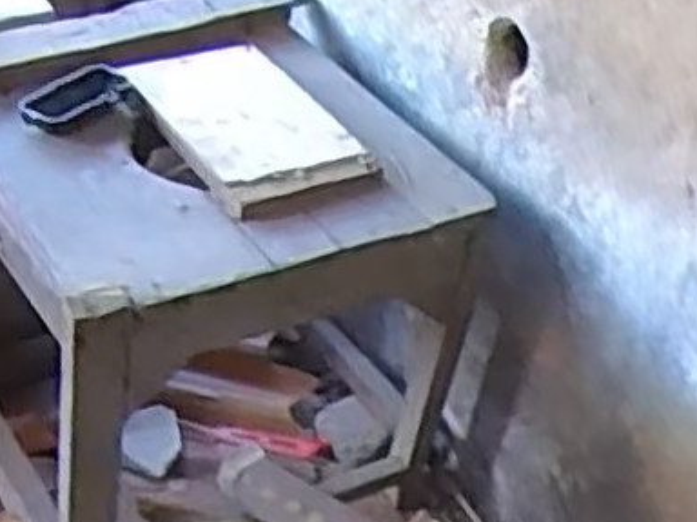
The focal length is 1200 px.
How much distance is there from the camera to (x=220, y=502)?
1.29 m

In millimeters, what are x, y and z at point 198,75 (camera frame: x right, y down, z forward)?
(-150, -187, 1210)

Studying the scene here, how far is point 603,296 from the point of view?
113.0cm

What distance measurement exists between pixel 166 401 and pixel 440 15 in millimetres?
587

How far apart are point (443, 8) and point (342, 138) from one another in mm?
180

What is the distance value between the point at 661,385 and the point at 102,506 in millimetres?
531

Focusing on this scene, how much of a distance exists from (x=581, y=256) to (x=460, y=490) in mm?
405

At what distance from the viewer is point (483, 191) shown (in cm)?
111.9

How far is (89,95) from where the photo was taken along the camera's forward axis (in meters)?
1.14

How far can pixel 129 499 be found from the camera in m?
1.32

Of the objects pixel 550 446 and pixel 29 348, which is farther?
pixel 29 348

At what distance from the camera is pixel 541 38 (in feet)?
3.54

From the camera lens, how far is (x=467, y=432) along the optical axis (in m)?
1.38

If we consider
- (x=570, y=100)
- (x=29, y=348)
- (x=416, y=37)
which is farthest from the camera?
(x=29, y=348)

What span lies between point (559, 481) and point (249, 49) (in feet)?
1.85

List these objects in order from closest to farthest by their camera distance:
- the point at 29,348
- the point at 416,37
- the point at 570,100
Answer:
the point at 570,100 → the point at 416,37 → the point at 29,348

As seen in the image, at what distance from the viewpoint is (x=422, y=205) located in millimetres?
1100

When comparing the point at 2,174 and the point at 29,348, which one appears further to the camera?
the point at 29,348

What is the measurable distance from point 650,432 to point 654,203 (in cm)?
22.6

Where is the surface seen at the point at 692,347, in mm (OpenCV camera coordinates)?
(305, 76, 1058)

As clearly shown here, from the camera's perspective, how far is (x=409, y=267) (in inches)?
42.84

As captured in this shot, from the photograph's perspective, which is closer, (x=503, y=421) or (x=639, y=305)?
(x=639, y=305)

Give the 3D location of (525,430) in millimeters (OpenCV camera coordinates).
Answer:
(190, 182, 1292)
